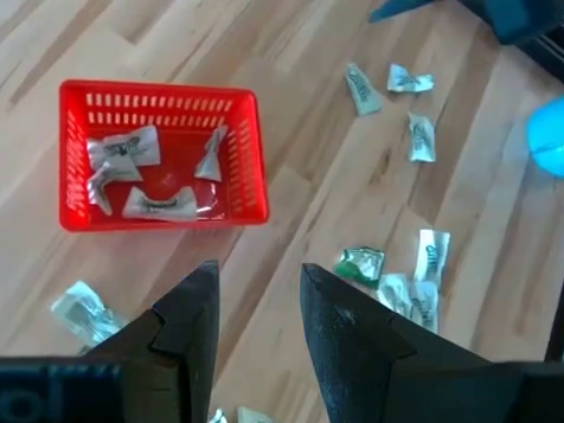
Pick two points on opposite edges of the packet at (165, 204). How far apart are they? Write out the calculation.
Actual size ≈ 5.9 cm
Endpoints: (126, 204), (196, 204)
Apparent size = 196 - 126 = 70 px
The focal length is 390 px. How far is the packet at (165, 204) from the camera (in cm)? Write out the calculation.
Distance = focal length * actual size / apparent size = 390 * 5.9 / 70 = 32.9 cm
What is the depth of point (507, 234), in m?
0.441
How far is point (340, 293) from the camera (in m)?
0.086
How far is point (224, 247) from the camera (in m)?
0.344
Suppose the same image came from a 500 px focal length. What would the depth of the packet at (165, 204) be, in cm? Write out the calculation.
Distance = focal length * actual size / apparent size = 500 * 5.9 / 70 = 42.1 cm
